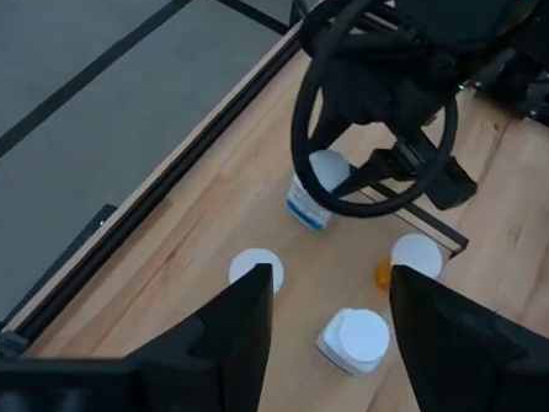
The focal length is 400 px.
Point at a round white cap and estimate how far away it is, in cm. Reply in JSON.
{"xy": [363, 326], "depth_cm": 30.1}
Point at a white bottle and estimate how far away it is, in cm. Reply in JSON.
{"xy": [330, 164], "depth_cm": 34.9}
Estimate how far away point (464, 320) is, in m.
0.073
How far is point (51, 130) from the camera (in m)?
1.541
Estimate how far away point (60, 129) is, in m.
1.546
